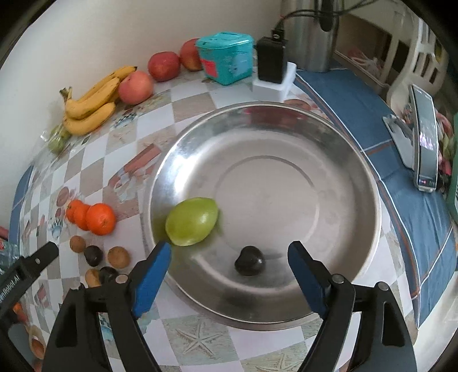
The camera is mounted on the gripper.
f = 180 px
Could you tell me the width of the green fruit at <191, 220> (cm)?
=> 5.2 cm.
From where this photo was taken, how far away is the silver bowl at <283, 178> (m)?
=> 0.184 m.
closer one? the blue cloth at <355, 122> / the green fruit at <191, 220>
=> The green fruit.
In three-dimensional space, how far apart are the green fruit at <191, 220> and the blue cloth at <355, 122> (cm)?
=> 27.6 cm.
